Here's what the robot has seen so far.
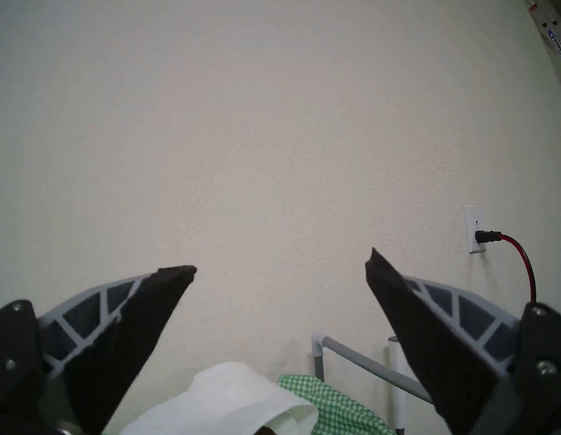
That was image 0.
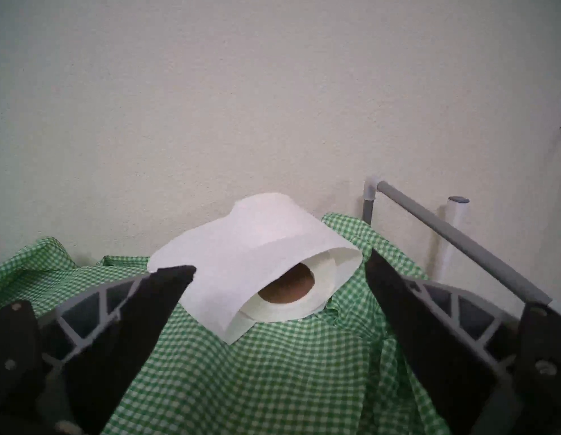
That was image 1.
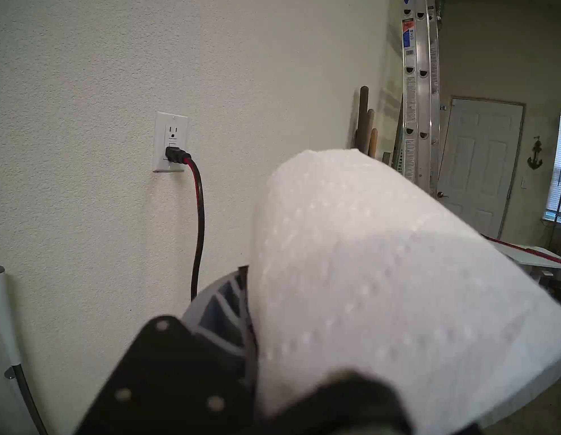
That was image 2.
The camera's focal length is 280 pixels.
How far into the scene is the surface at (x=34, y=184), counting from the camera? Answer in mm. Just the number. 349
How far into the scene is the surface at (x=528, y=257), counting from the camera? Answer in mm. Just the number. 1565
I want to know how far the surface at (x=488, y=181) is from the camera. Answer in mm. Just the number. 2998
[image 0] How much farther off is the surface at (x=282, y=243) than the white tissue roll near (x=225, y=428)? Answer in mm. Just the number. 239
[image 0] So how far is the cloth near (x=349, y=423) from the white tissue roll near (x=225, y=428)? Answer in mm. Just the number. 121
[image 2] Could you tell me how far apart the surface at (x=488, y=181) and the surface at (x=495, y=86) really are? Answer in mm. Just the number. 1108
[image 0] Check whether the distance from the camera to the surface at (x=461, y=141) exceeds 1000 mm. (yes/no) No
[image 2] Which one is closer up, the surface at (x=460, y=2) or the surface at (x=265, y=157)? surface at (x=265, y=157)
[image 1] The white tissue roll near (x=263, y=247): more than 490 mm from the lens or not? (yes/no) No
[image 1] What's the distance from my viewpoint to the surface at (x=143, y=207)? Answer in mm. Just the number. 355
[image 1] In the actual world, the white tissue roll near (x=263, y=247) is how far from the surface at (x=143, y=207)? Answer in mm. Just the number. 232
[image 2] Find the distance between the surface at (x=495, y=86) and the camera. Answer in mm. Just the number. 2710
